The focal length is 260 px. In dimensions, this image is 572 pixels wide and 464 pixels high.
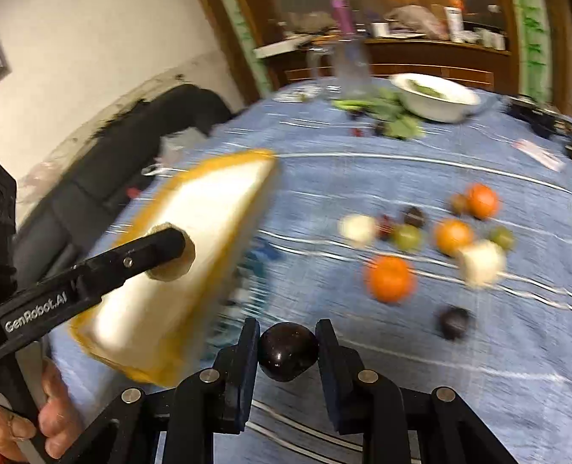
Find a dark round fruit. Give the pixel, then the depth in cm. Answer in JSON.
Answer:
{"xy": [287, 350], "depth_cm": 9.8}

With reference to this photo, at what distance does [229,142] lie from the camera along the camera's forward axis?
48.1cm

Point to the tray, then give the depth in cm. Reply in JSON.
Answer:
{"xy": [203, 237], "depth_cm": 30.5}

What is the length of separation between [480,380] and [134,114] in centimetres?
143.3

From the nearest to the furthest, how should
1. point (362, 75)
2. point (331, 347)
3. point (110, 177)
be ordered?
point (331, 347), point (362, 75), point (110, 177)

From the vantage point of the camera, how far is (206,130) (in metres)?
1.21

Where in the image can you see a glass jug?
(348, 69)

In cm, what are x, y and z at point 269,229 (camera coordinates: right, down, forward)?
(-1.8, -0.3, 28.0)

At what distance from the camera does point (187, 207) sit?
37.0 cm

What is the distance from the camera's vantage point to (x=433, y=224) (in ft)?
0.72

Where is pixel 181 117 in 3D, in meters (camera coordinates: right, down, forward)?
(-0.523, -0.589, 1.157)

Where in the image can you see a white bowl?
(437, 97)

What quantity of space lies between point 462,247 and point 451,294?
0.126 ft

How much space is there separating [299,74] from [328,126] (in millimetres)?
972

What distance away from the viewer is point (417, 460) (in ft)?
0.31

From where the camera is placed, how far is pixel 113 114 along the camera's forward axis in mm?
1039

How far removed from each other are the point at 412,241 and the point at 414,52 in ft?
3.40

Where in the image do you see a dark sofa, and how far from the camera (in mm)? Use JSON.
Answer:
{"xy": [139, 135], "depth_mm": 1013}

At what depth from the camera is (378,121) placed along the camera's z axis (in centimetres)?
40.2

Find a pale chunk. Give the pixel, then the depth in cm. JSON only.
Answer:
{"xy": [482, 261], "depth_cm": 15.0}

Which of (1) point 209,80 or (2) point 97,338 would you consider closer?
(2) point 97,338

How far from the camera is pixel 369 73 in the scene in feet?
1.42
